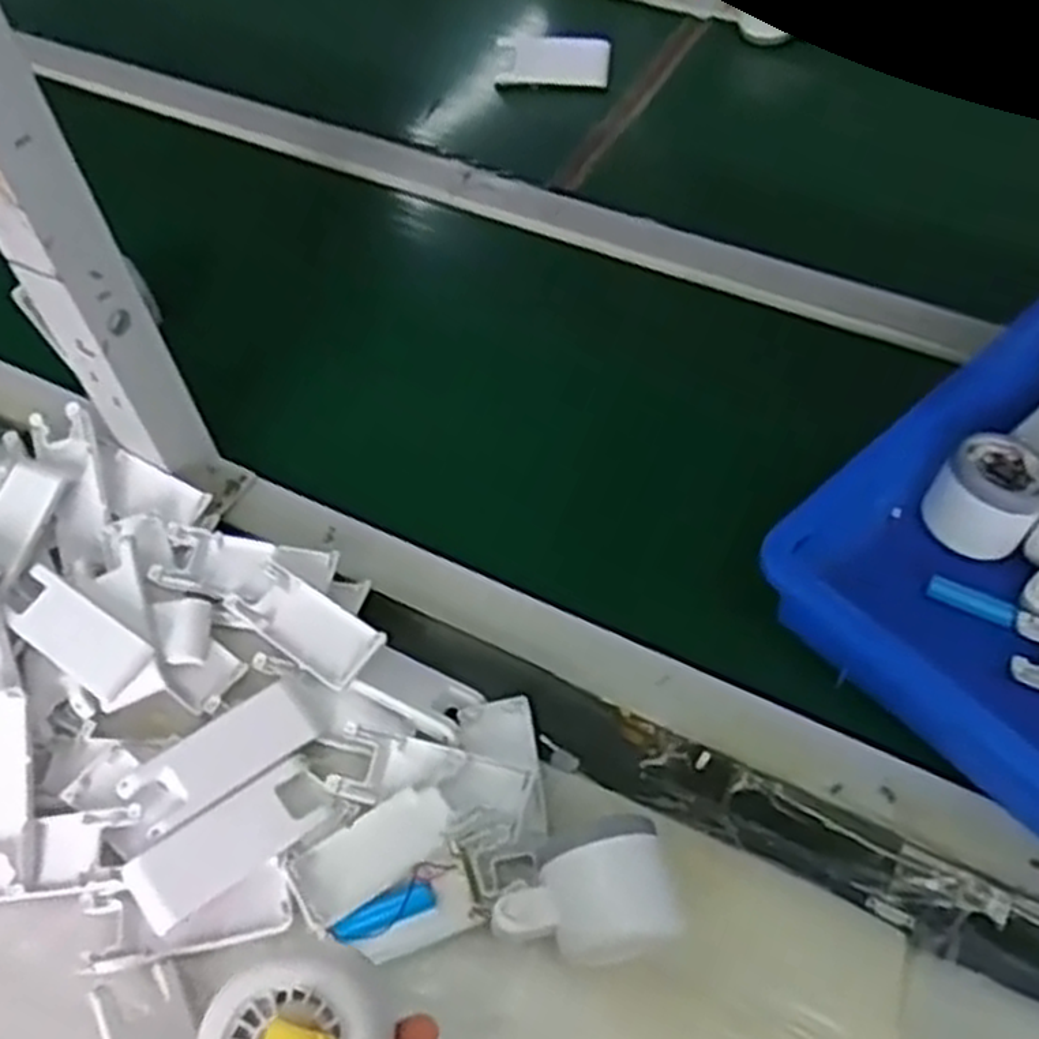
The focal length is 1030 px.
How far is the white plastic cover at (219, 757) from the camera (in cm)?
54.0
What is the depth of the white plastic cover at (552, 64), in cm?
94.0
